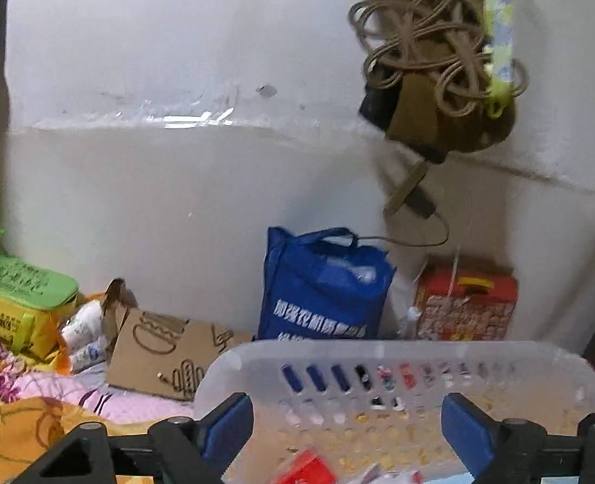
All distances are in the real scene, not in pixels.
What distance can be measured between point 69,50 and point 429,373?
3.066 ft

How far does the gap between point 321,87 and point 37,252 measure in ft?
2.493

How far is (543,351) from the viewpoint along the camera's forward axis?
0.906 feet

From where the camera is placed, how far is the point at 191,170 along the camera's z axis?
0.834m

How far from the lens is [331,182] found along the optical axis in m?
0.867

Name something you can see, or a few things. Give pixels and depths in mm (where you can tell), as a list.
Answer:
- blue tote bag [325,287]: 774 mm
- red packet [295,482]
- green-lidded yellow tub [22,298]: 730 mm
- red patterned box [466,303]: 919 mm
- translucent white slotted basket [401,350]: 262 mm
- brown bag [419,116]: 612 mm

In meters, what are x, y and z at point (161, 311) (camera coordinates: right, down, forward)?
(-0.331, 0.156, 0.930)

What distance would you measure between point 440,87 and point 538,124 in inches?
17.78

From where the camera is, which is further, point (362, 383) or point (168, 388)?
point (168, 388)

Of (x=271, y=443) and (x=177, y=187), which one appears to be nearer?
(x=271, y=443)

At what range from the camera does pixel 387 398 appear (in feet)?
0.871

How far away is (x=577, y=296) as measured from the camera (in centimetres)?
99.8

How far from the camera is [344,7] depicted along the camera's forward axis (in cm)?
75.2

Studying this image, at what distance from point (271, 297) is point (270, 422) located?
22.61 inches

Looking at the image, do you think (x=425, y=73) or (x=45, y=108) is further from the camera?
(x=45, y=108)

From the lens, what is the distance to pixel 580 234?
36.76 inches

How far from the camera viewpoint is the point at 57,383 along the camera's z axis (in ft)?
2.180

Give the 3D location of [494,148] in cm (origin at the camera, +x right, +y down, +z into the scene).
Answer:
(45.2, -23.7, 85.7)
